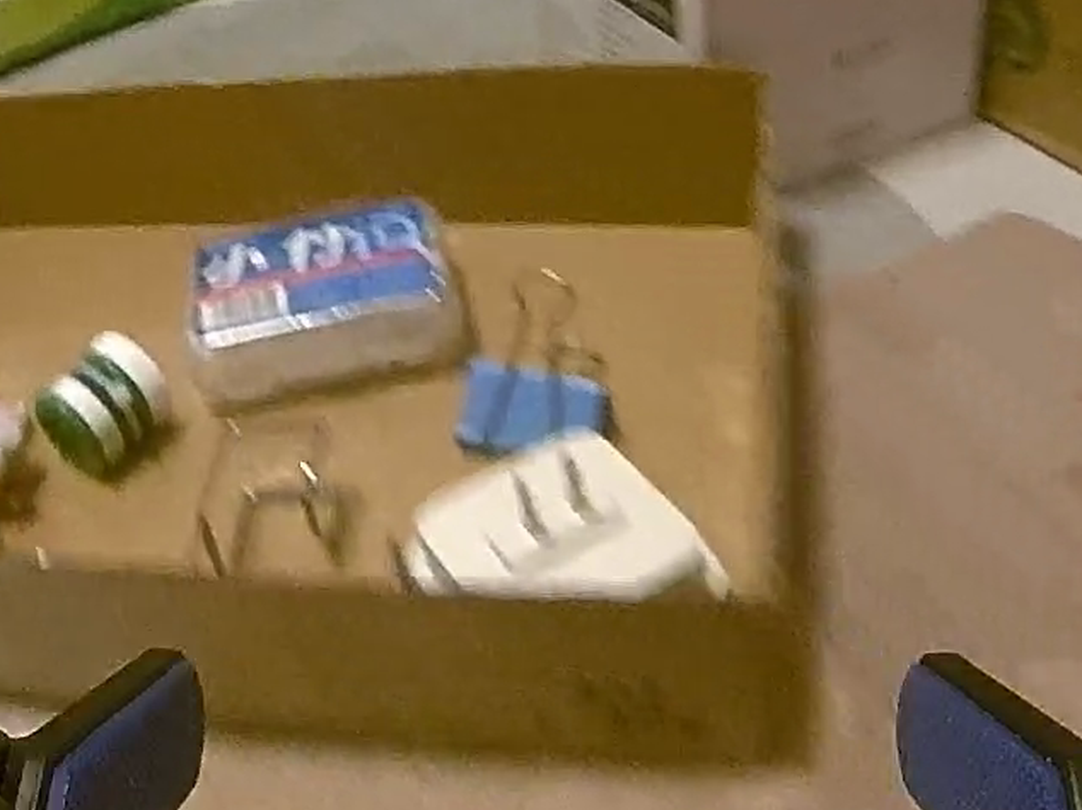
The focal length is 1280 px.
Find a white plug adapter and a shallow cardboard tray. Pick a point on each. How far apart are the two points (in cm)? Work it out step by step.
White plug adapter: pixel (564, 541), depth ≈ 29.3 cm
Shallow cardboard tray: pixel (280, 653), depth ≈ 26.6 cm
Gap across the image ≈ 6.5 cm
Depth gap = 29.3 - 26.6 = 2.7 cm
Distance = √(gap across the image² + depth gap²) = √(6.5² + 2.7²) = 7.0 cm
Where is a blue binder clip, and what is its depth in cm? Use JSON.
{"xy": [533, 406], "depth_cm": 35.3}
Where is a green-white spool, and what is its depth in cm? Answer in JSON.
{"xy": [103, 406], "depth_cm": 35.2}
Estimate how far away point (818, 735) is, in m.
0.286
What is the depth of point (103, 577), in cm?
25.6
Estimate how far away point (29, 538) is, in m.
0.350
